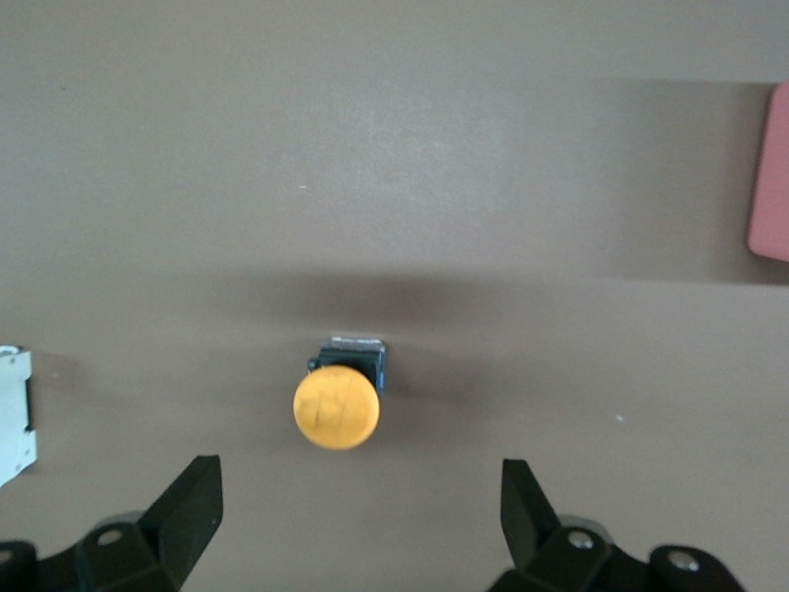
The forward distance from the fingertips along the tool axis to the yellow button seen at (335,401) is 5.2cm.
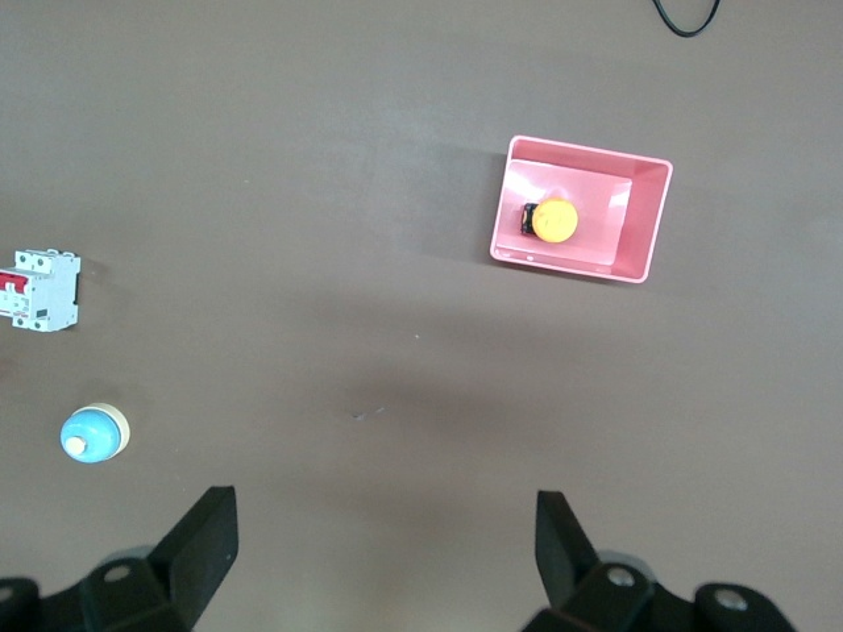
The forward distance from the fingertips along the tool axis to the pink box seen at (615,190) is 36.7cm.
